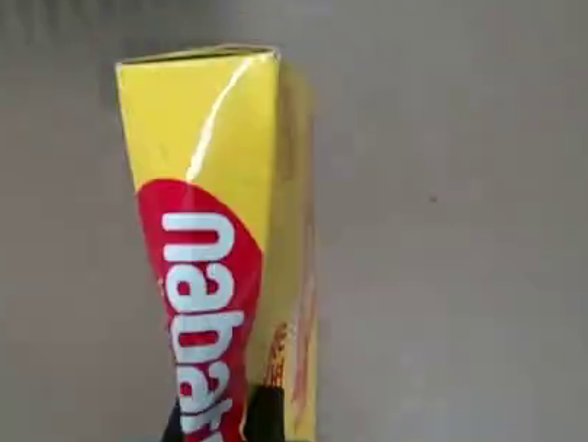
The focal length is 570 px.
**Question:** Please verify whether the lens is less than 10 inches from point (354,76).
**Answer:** No.

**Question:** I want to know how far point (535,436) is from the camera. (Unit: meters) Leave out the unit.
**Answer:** 0.427

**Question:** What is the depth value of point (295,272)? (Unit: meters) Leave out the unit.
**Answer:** 0.146

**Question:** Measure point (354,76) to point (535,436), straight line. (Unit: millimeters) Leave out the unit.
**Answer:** 299

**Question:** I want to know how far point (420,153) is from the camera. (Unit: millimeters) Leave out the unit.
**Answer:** 412

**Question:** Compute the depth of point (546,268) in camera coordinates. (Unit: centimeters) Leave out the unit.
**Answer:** 41.7

